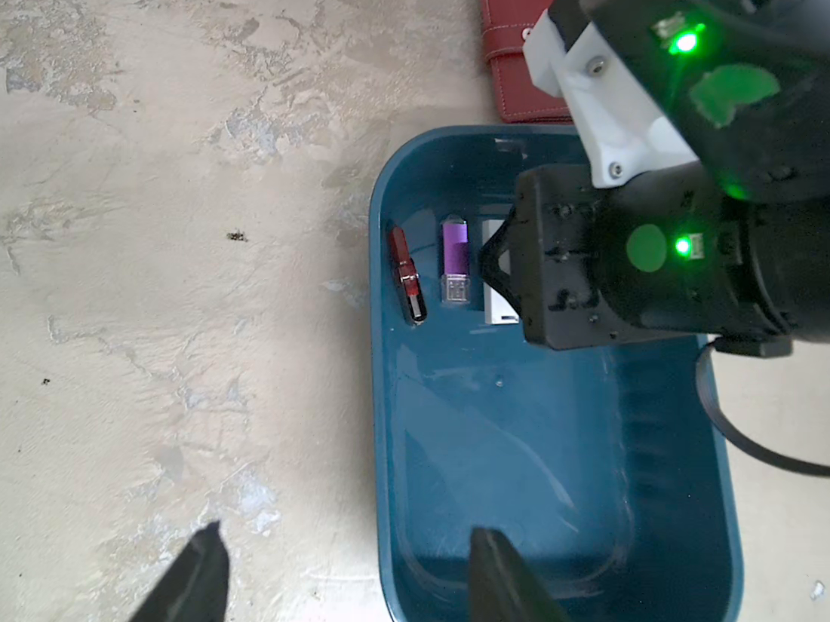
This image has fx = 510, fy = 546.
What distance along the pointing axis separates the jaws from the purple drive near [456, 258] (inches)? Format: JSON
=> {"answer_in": 8.6}
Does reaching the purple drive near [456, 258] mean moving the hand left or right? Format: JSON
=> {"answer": "right"}
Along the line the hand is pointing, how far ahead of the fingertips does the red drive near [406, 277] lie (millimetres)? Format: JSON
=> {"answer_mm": 200}
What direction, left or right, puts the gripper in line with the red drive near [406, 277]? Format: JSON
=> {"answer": "right"}
